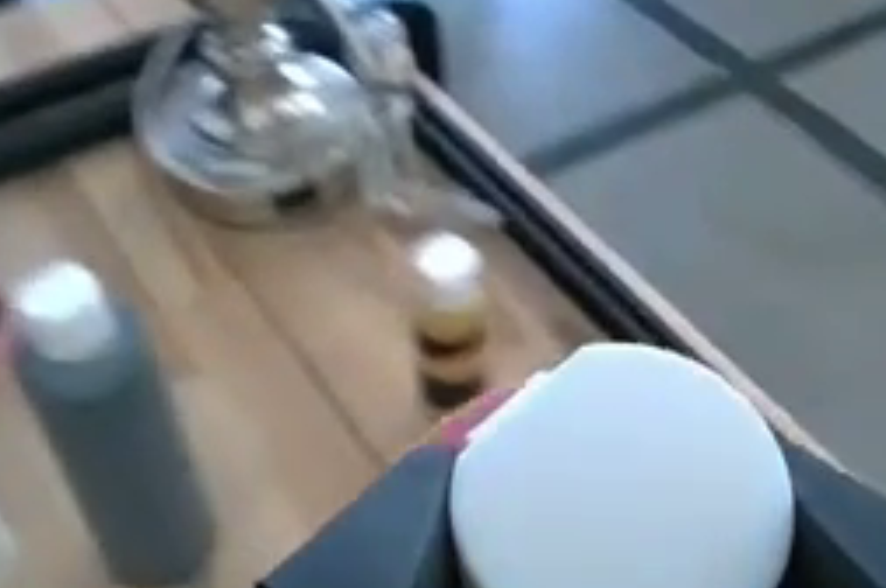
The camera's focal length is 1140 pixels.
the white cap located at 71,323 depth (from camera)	38.9cm
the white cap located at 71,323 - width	3.0cm
